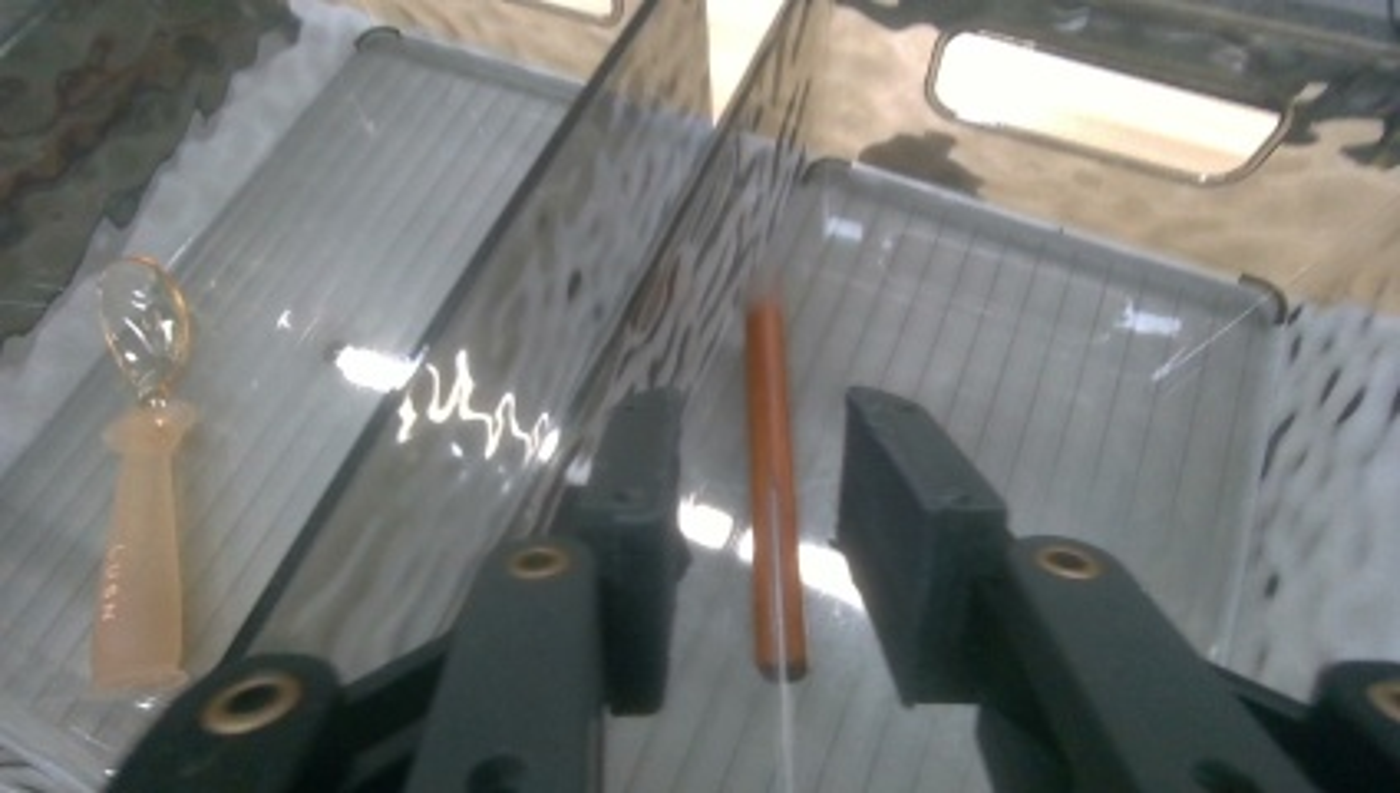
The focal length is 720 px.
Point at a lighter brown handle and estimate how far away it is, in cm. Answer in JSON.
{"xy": [137, 626], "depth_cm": 18.1}
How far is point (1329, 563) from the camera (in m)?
0.152
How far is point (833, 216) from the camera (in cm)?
23.4
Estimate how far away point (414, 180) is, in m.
0.250
